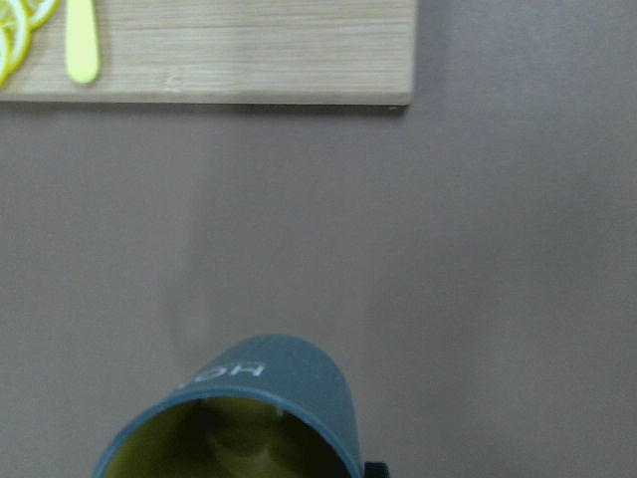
In this picture, how far from the camera is point (x=542, y=315)?
25.1 cm
In this picture, how far from the camera is point (x=196, y=297)?
29.4 cm
In this picture, how far from the camera is point (x=365, y=262)?
27.2 cm
